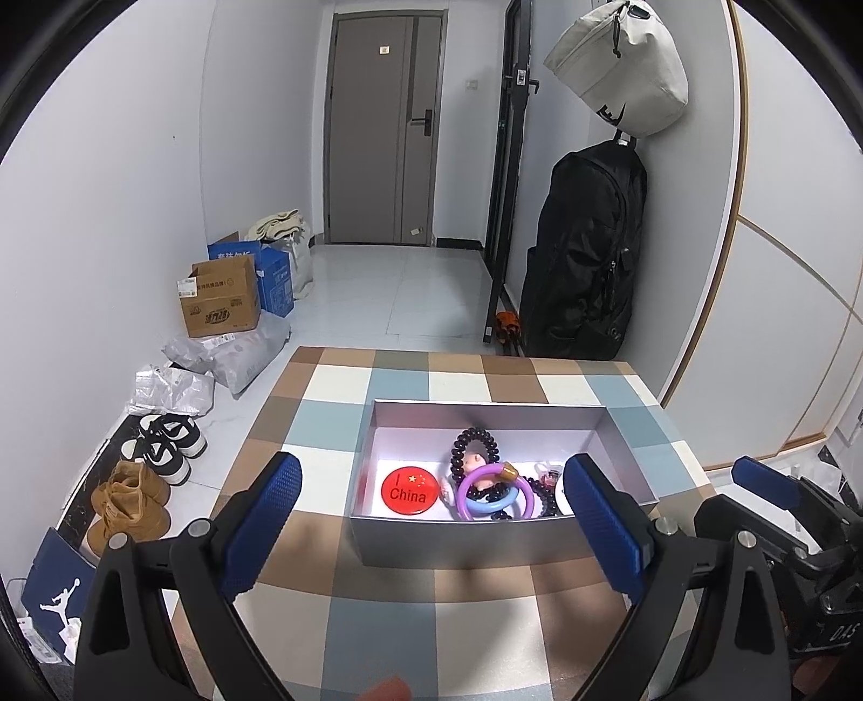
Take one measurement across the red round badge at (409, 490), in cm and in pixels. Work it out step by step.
True size ~ 4.2 cm
Edge pixels: (381, 490), (439, 490)
Size in pixels = 439 - 381 = 58 px
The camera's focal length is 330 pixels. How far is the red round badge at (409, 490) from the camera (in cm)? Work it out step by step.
Depth = focal length * true size / size in pixels = 330 * 4.2 / 58 = 23.9 cm
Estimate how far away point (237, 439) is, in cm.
77.3
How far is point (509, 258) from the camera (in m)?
1.463
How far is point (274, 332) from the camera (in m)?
1.084
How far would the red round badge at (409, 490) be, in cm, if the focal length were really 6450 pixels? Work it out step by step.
Depth = focal length * true size / size in pixels = 6450 * 4.2 / 58 = 467.1 cm
